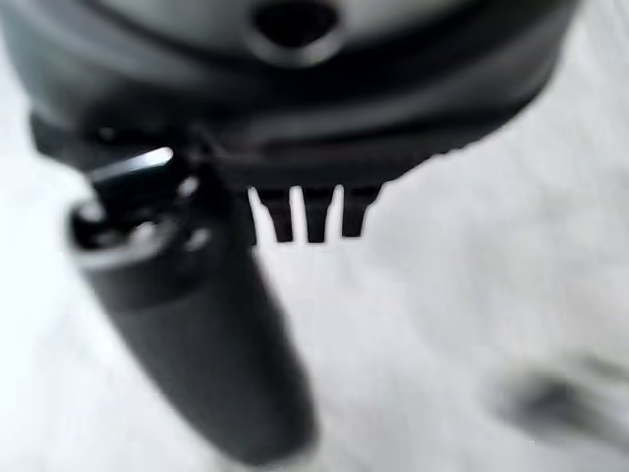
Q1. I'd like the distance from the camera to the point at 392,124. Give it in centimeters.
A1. 5.4

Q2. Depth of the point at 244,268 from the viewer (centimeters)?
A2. 7.6

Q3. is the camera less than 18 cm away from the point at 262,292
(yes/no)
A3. yes

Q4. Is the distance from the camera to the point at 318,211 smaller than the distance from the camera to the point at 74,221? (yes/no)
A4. no

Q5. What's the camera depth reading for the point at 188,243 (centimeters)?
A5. 6.4

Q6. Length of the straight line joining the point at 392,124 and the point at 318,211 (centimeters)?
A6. 7.3

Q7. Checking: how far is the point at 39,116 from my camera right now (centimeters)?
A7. 5.0

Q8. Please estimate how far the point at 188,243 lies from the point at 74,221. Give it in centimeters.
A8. 2.4

